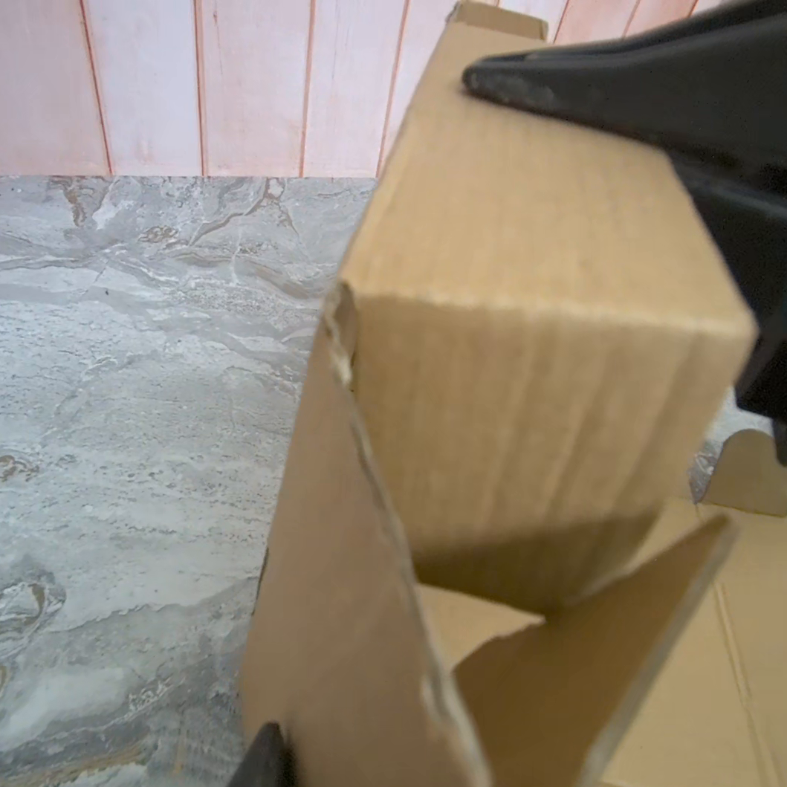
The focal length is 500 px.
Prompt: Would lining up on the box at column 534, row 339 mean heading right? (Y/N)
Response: Y.

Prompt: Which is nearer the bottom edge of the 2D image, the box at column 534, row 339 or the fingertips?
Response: The fingertips.

